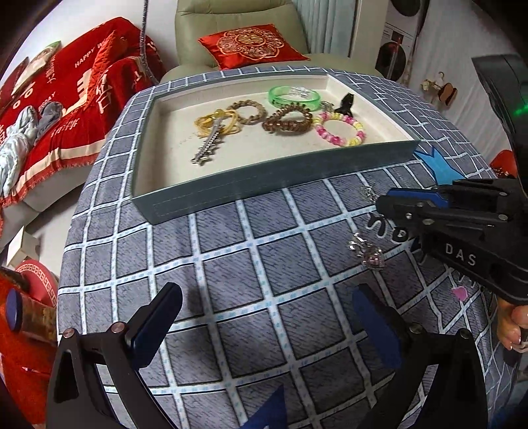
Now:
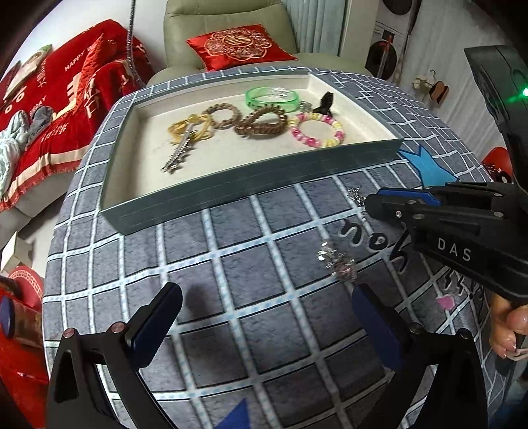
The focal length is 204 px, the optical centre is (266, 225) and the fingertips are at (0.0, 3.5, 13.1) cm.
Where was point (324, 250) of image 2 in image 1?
[354, 240]
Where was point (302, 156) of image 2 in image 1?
[328, 153]
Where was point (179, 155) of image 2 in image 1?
[208, 147]
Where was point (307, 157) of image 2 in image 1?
[333, 154]
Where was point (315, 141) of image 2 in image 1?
[340, 140]
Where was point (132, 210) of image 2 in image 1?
[163, 199]
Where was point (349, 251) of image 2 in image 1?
[376, 243]
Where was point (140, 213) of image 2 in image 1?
[171, 202]
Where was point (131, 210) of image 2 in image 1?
[162, 199]
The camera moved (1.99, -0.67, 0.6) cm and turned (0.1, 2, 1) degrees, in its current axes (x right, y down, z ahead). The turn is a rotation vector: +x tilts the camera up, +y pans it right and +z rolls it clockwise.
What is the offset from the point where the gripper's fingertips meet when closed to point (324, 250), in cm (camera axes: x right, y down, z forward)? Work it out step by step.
Match in image 1: (354, 240)
Lens distortion: too large to triangulate
Depth by eye ≈ 13.8 cm
Right of the camera ≈ 4.1 cm
Down from the camera ≈ 1.7 cm
From the fingertips = (right, down, depth) - fingertips = (4.1, 1.7, 13.8) - (0.0, 3.5, 13.1) = (4.1, -1.8, 0.7) cm
Would closing now pinch that exact spot? maybe
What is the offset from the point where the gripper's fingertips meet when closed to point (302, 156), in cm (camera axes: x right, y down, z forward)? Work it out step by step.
Match in image 1: (328, 153)
Lens distortion: too large to triangulate
Depth by eye ≈ 14.2 cm
Right of the camera ≈ 2.6 cm
Down from the camera ≈ -5.1 cm
From the fingertips = (right, down, depth) - fingertips = (2.6, -5.1, 14.2) - (0.0, 3.5, 13.1) = (2.6, -8.6, 1.1) cm
Would closing now pinch that exact spot? no
